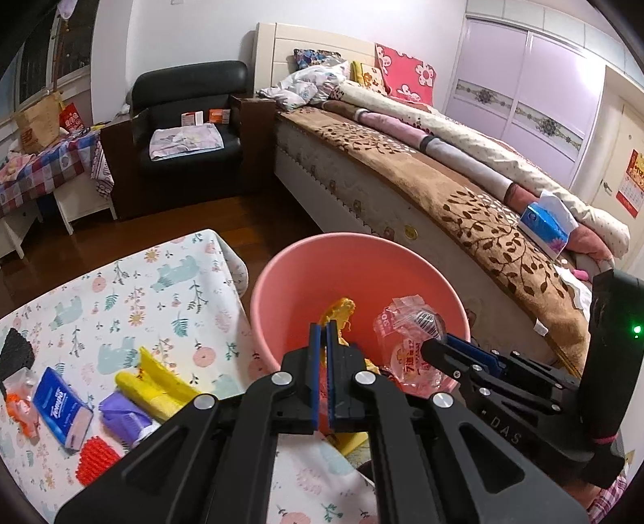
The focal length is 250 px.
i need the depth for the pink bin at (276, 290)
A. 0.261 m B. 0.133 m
A
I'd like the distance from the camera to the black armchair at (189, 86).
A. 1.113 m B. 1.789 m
A
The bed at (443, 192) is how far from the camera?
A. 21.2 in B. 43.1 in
A
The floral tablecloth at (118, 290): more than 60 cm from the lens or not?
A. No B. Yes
A
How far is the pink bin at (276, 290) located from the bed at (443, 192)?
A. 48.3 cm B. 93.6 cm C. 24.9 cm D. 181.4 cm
A
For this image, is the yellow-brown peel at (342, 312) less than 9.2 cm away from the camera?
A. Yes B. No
B
